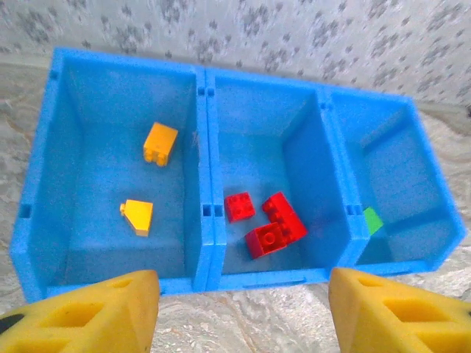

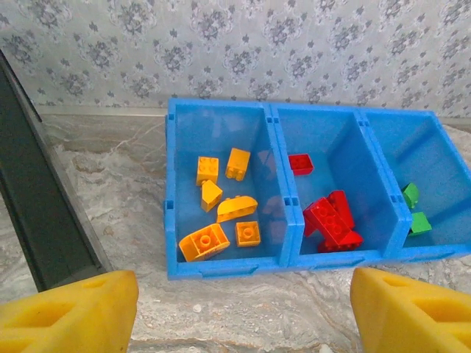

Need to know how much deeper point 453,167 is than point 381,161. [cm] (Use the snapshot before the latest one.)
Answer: 10.5 cm.
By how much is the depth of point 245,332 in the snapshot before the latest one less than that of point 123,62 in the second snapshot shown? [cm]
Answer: 14.9 cm.
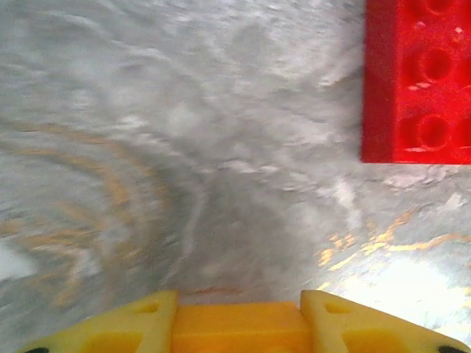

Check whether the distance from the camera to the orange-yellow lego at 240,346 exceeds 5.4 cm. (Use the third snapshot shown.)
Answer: Yes.
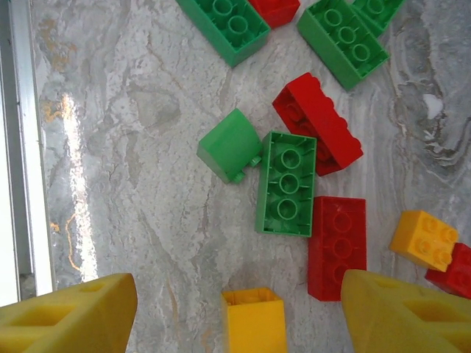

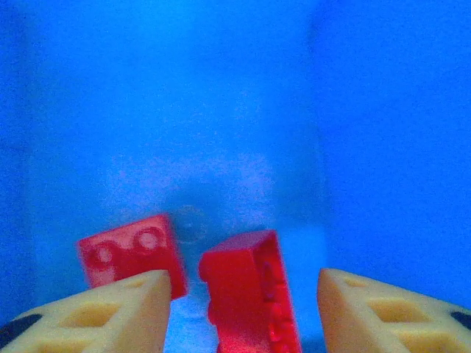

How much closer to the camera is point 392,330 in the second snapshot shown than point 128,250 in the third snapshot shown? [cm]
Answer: 3.4 cm.
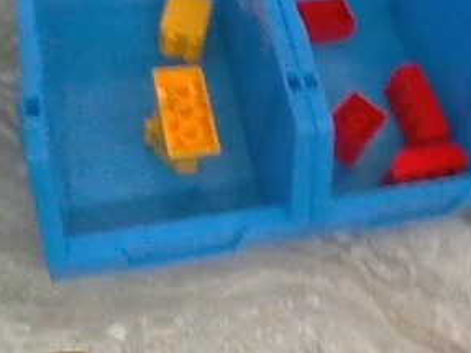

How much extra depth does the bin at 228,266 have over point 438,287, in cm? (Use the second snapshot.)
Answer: 28.8 cm.
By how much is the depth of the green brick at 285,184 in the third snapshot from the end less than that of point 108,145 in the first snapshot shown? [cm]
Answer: 18.6 cm.
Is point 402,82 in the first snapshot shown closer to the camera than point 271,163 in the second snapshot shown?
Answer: No.
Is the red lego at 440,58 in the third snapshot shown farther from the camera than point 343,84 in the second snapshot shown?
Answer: No.
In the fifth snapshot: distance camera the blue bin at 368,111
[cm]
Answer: 9.6 cm.
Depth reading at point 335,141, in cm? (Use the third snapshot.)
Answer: 10.7 cm.
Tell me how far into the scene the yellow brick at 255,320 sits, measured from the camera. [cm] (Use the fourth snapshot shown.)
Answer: 15.4 cm.
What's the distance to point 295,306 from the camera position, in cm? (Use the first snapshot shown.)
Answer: 36.1 cm.
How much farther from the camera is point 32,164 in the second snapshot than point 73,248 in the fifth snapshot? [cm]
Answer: 14.2 cm.
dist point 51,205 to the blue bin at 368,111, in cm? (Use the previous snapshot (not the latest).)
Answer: 12.6 cm.
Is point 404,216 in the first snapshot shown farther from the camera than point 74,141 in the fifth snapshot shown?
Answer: Yes.
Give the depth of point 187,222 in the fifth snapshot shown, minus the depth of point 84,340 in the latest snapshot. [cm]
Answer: -28.2 cm.
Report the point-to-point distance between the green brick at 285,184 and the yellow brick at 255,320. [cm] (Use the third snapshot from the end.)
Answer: 8.3 cm.
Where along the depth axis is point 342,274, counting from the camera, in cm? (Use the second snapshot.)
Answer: 44.0 cm.
